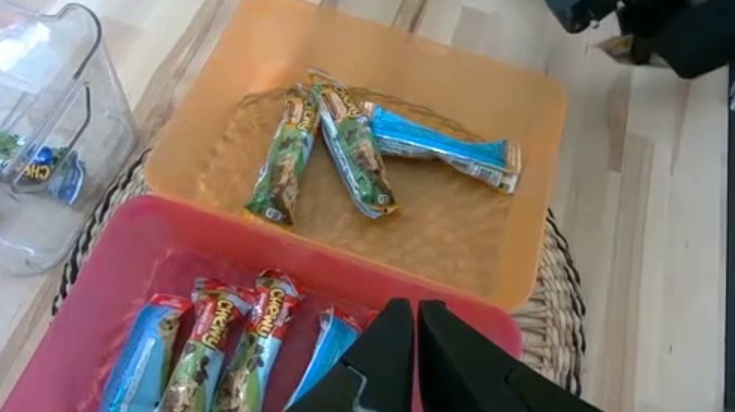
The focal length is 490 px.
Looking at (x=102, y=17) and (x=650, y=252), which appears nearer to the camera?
(x=650, y=252)

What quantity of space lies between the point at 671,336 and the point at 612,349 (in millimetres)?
51

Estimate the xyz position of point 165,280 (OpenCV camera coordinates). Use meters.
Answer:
(-0.141, 0.053, 0.338)

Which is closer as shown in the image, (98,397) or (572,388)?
(98,397)

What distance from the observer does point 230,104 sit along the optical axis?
15.58 inches

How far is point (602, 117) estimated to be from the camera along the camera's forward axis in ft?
1.470

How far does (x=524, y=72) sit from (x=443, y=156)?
0.287 ft

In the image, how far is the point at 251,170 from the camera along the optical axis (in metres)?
0.386

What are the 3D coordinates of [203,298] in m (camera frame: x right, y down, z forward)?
(-0.106, 0.060, 0.311)

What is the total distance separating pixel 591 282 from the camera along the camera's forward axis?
37.5 cm

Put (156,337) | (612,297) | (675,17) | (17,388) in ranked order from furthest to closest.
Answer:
(612,297), (675,17), (156,337), (17,388)

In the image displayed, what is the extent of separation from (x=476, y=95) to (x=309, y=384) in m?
0.272

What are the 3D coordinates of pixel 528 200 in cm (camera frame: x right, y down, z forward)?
(11.8, -0.4, 35.5)

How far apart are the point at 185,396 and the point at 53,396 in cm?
7.3

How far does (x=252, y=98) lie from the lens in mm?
416

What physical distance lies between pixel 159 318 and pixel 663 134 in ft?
1.472

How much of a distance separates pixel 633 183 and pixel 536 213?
150 mm

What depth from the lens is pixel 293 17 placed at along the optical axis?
39.6cm

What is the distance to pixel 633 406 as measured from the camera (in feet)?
1.101

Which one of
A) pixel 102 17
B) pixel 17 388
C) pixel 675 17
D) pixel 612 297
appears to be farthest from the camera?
pixel 102 17

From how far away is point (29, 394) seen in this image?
0.249m

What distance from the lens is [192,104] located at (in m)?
0.337

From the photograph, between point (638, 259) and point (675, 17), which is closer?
point (675, 17)
